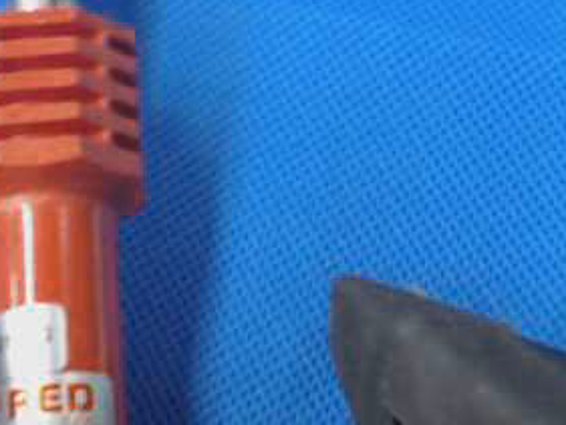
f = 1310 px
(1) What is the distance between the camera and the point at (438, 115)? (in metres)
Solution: Estimated at 0.178 m.
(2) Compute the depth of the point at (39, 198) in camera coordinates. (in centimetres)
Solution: 15.6 cm from the camera.
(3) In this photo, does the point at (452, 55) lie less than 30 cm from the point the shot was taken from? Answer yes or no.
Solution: yes
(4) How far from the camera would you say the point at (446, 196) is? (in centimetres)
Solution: Around 17.3 cm.
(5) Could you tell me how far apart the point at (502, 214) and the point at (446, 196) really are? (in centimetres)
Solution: 0.7 cm or so.
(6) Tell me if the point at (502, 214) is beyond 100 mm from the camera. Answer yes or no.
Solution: yes
